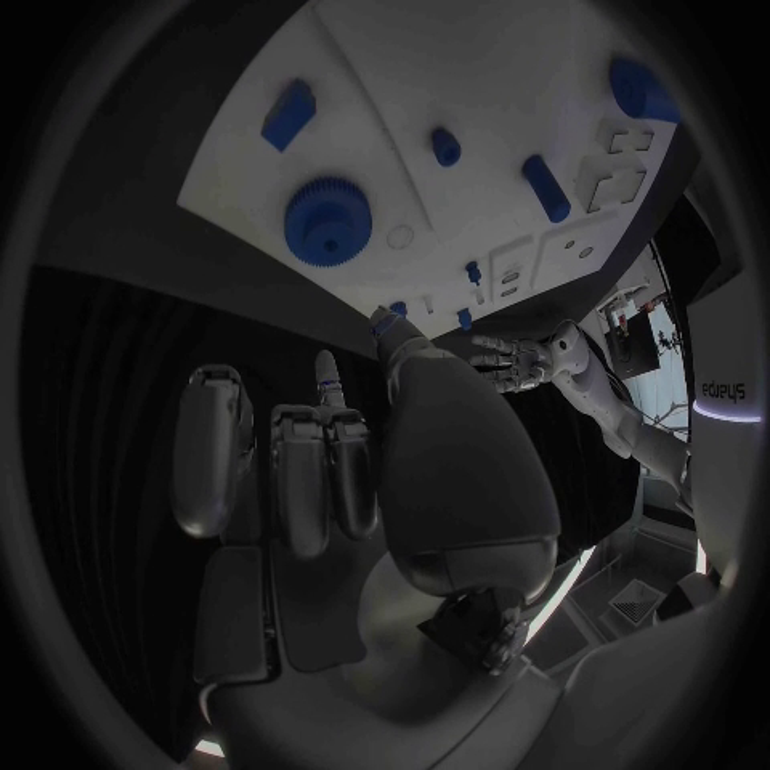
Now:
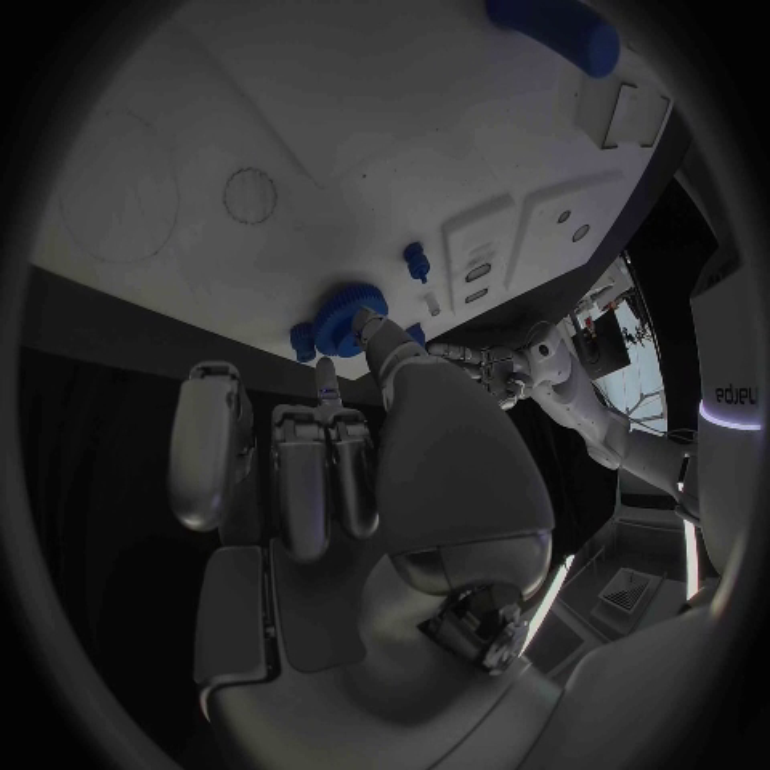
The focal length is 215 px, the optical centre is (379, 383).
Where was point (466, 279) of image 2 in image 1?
[502, 282]
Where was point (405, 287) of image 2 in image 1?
[464, 285]
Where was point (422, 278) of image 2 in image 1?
[476, 281]
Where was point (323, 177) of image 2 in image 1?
[440, 236]
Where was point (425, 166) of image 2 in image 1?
[484, 226]
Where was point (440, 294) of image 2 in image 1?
[484, 290]
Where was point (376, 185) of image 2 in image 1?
[458, 235]
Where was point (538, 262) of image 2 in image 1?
[554, 271]
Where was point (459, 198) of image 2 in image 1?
[500, 239]
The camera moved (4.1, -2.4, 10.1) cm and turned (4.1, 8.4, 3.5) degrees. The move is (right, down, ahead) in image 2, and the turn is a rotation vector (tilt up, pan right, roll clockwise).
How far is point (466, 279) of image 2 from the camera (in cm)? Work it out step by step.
Match in image 1: (502, 282)
Lens distortion: too large to triangulate
Estimated depth ≈ 17.1 cm
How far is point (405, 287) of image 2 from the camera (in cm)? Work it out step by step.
Match in image 1: (464, 285)
Lens distortion: too large to triangulate
Estimated depth ≈ 17.0 cm
